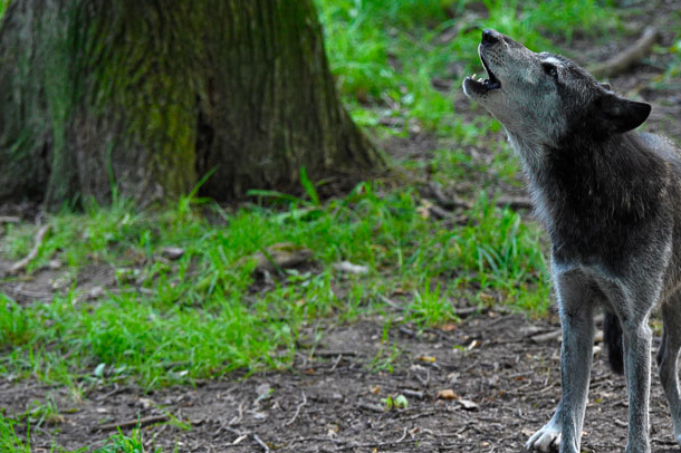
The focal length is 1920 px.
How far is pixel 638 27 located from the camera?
19211 millimetres

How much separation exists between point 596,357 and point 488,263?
194 cm

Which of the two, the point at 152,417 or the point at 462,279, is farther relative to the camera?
the point at 462,279

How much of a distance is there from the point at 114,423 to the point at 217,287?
2.26 meters

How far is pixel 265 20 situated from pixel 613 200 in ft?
20.2

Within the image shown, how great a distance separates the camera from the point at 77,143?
13213 millimetres

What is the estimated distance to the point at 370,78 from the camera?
17.2 m

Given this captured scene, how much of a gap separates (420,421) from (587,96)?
2.46 m

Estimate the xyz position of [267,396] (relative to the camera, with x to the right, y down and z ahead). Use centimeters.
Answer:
(-38, 87, 986)

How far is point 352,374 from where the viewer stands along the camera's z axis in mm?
10263

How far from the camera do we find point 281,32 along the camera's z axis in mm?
13403

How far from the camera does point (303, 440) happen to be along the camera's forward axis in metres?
9.14

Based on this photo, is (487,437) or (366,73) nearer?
(487,437)

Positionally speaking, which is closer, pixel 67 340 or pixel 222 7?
pixel 67 340

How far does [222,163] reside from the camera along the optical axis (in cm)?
1360

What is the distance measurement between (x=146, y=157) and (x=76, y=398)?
3.34 m

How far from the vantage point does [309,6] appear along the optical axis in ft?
44.8

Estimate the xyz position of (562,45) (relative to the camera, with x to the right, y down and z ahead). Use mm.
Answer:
(2167, -1774, 18729)

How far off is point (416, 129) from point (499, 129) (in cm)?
70

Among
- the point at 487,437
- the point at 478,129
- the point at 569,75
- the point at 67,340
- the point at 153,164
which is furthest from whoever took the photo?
the point at 478,129

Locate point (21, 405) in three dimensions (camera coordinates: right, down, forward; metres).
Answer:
(-1.61, 0.91, 9.74)

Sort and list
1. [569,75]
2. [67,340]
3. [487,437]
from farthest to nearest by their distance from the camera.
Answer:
[67,340] > [487,437] > [569,75]

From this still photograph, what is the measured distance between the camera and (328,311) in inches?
445
